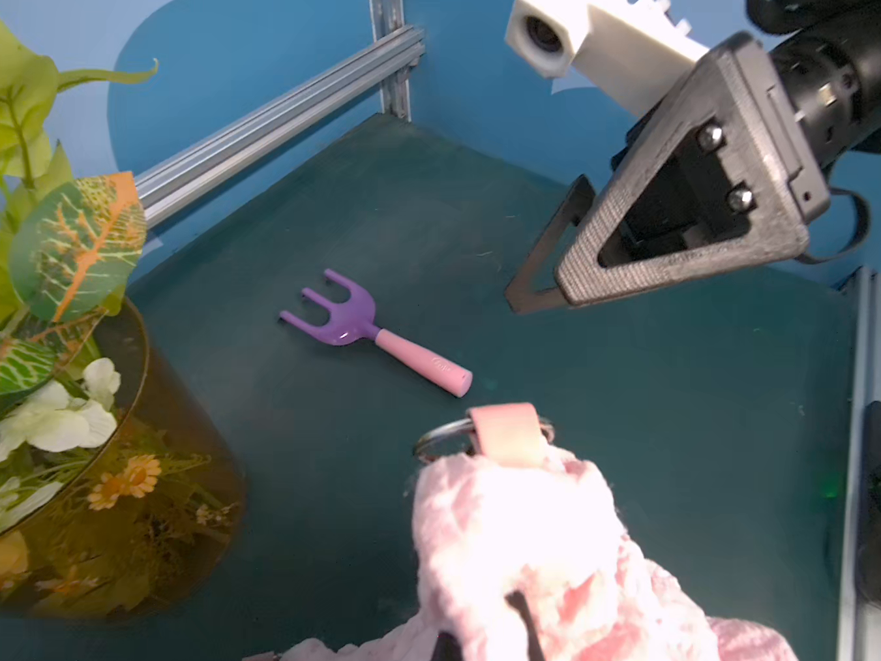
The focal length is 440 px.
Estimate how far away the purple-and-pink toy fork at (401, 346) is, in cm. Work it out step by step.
True span ≈ 19.5 cm
Edges: (301, 292), (470, 383)
Span in the image = √((470 − 301)² + (383 − 292)²) = 192 px
Depth = focal length × true span ÷ span in the image = 440 × 19.5 ÷ 192 = 44.7 cm
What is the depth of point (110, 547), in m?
0.232
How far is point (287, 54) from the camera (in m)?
0.511
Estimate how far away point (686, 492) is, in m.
0.382
